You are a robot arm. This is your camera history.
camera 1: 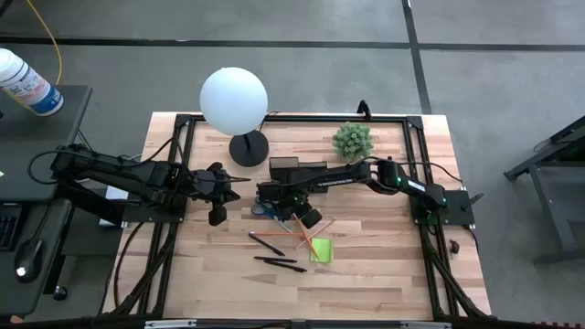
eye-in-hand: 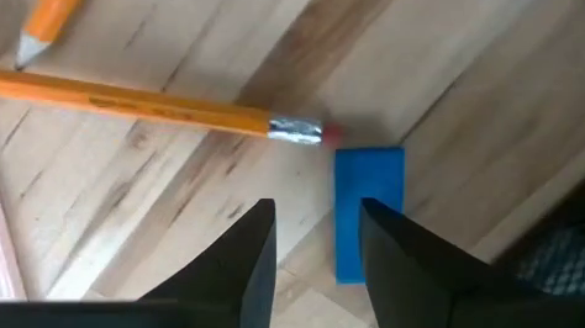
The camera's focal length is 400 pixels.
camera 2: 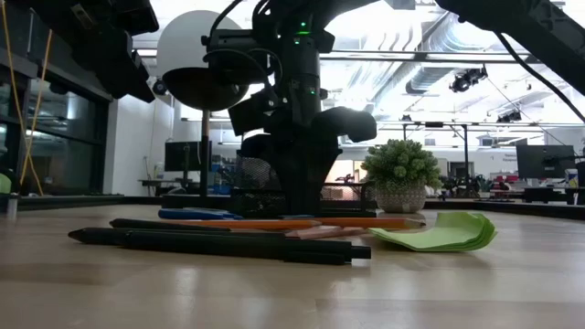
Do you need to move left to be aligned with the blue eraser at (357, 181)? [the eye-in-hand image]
No.
